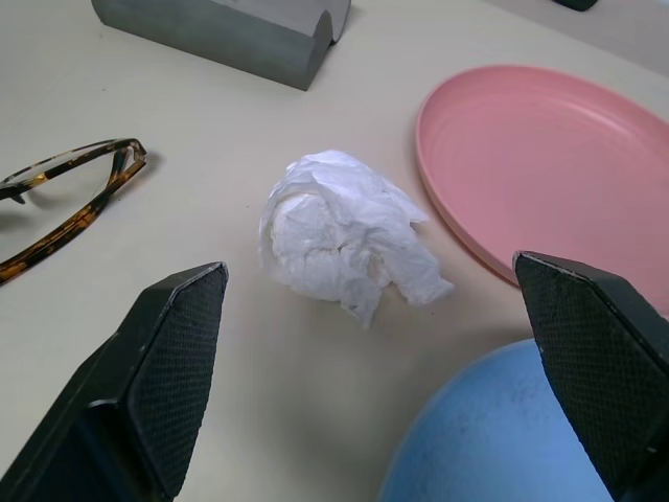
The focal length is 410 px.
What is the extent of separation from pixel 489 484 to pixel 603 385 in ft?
0.340

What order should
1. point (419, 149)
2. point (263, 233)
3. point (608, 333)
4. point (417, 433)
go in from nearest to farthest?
point (608, 333) < point (417, 433) < point (263, 233) < point (419, 149)

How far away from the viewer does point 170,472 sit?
0.067 metres

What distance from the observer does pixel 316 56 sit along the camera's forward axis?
10.78 inches

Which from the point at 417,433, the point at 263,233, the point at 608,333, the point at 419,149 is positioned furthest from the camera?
the point at 419,149

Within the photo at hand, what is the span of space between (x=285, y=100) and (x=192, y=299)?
221 mm

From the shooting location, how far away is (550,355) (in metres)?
0.087

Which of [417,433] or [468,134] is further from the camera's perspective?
[468,134]

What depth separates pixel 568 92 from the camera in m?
0.297

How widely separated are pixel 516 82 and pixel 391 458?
26.5 centimetres

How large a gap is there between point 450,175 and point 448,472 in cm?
16.0

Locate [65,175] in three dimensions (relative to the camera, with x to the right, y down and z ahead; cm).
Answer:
(-13.4, -3.9, 20.7)

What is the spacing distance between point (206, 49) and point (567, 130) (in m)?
0.257

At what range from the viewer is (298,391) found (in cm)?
16.6

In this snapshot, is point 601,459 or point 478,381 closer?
point 601,459

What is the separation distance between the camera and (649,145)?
282 mm

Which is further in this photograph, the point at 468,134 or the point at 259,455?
the point at 468,134

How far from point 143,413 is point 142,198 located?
0.560 ft

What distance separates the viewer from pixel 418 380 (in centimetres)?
17.9

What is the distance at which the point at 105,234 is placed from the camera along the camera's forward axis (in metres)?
0.194

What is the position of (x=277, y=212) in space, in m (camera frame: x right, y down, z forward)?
(-0.022, -0.016, 0.174)

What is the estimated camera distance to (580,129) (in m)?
0.294

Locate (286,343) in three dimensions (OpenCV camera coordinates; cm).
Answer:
(-1.8, 4.0, 17.7)
